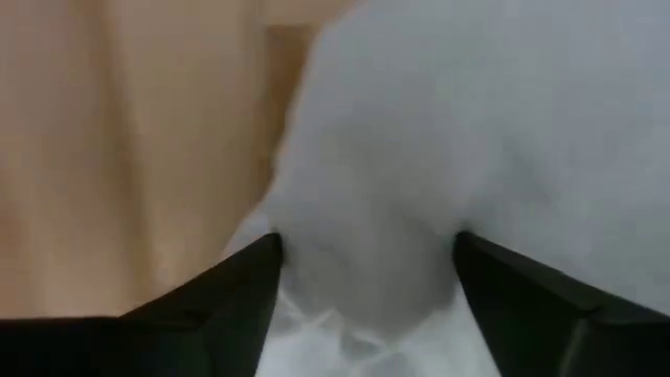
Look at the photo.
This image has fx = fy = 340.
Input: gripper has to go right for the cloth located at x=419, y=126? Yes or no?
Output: Yes
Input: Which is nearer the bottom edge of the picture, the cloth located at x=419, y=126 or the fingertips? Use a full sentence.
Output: The fingertips are closer to the bottom edge than the cloth located at x=419, y=126.
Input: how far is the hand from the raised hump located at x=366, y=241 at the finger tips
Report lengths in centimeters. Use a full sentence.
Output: The distance separating the raised hump located at x=366, y=241 from the fingertips is 0.2 cm.
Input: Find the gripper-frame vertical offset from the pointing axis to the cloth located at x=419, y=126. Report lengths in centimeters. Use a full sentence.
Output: In the tool frame, the vertical correction needed to align with the cloth located at x=419, y=126 is 3.8 cm up.
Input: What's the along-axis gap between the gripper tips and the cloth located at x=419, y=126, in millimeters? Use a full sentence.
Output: In the pointing direction, the distance still to close between the jaws and the cloth located at x=419, y=126 is 7 mm.
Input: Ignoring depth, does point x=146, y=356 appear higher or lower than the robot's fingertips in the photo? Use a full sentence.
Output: In the photo, point x=146, y=356 appears lower than the robot's fingertips.
